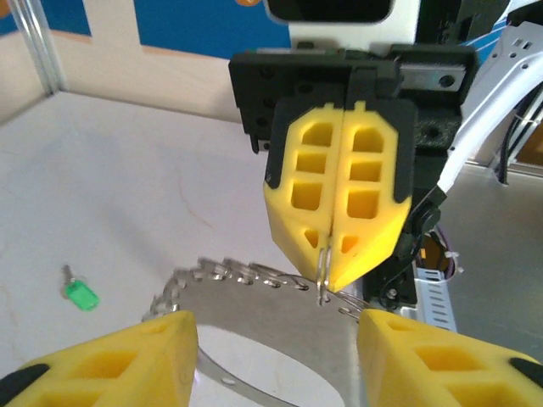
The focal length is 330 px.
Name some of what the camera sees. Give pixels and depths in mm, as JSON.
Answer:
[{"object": "green key", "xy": [81, 293], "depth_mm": 405}, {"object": "desk", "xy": [127, 186], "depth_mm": 561}]

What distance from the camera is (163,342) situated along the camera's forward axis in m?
0.073

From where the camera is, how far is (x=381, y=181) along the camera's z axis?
0.114 m

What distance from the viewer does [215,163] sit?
0.630 m

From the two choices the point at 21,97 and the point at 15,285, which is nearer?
the point at 15,285

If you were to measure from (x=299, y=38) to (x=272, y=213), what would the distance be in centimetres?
7.9

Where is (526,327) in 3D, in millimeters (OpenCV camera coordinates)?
(331, 162, 429)

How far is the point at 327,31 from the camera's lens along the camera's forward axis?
0.454 ft

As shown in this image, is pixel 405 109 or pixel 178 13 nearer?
pixel 405 109

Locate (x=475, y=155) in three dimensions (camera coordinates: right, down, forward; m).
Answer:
(0.432, -0.101, 0.703)

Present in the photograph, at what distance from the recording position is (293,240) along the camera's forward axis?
0.374ft

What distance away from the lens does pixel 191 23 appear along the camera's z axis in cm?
65.7

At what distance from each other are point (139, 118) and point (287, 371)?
600mm

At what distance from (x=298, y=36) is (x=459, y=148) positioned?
310 millimetres

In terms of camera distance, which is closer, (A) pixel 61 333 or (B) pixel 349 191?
(B) pixel 349 191

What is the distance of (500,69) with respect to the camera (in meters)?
0.357

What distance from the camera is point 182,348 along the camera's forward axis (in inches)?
3.23

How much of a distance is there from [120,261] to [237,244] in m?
0.162
